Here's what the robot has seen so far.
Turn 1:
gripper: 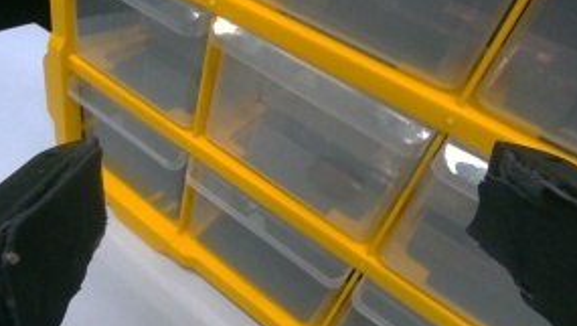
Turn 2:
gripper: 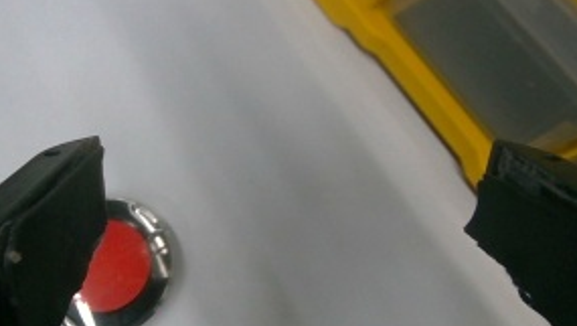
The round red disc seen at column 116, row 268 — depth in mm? 196 millimetres
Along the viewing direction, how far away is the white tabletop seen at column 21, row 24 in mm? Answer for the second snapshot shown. 230 millimetres
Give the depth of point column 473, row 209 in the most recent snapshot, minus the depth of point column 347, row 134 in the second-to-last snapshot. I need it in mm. 46 millimetres
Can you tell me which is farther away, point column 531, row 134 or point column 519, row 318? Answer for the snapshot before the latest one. point column 519, row 318
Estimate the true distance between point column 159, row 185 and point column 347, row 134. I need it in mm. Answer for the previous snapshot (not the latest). 166 millimetres
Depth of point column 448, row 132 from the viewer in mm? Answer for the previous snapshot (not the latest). 179 millimetres
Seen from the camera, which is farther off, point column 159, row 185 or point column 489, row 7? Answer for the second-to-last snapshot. point column 159, row 185
